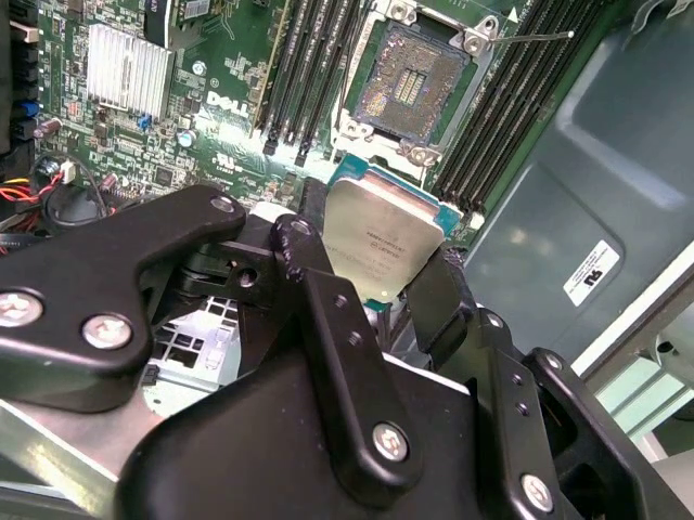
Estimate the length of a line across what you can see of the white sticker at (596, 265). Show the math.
Physical size ≈ 2.9 cm
Opposite edges: (570, 297), (611, 248)
Size in pixels = √((611 - 570)² + (297 - 248)²) = 64 px
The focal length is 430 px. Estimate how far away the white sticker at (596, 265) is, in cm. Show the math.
Depth = focal length × physical size / size in pixels = 430 × 2.9 / 64 = 19.5 cm
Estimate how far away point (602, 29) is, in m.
0.24
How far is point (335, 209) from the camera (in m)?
0.14
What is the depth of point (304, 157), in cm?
28.2
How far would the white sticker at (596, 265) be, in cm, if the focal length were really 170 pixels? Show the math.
Depth = focal length × physical size / size in pixels = 170 × 2.9 / 64 = 7.7 cm
